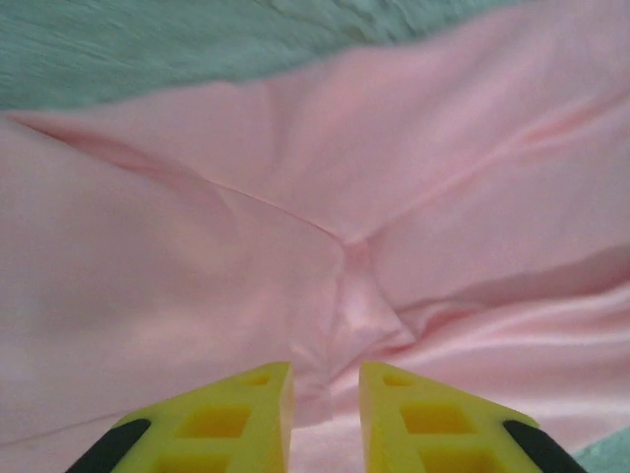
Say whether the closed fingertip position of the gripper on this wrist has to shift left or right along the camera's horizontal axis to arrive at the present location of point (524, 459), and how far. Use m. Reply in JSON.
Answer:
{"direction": "right", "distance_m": 0.027}

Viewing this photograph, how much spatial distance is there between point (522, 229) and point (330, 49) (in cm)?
13.5

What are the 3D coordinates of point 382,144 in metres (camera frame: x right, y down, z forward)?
(0.031, -0.046, 0.192)

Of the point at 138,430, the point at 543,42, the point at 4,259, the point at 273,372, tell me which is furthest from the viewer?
the point at 543,42

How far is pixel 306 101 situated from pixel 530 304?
15.2cm

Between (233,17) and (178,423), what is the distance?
0.187m

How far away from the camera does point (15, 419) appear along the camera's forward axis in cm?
16.2

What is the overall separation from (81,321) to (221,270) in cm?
6.5

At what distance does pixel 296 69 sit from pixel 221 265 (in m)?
0.102

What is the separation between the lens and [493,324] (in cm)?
19.3

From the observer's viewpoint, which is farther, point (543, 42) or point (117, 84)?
point (543, 42)

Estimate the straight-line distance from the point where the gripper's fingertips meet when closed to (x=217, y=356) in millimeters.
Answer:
96

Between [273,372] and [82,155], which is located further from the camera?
[82,155]

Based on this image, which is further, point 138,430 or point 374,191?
point 374,191

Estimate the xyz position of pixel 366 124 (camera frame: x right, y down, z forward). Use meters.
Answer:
(0.023, -0.056, 0.192)

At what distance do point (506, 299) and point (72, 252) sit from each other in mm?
207

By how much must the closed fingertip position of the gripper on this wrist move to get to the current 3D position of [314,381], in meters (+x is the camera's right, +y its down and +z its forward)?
(-0.004, 0.031, 0.084)

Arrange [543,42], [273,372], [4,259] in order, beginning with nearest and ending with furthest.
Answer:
[273,372], [4,259], [543,42]

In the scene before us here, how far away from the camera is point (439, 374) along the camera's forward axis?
0.616 feet

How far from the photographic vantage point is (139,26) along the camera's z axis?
18.1 centimetres

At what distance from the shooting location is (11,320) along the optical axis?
16.5 cm

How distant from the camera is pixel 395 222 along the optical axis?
190 millimetres

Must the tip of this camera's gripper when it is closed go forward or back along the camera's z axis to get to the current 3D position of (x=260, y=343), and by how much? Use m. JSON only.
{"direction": "forward", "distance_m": 0.083}

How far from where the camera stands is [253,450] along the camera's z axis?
0.057m

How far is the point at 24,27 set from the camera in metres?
0.173

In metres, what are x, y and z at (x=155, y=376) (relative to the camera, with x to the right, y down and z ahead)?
(-0.074, 0.062, 0.171)

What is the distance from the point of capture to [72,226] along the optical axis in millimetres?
171
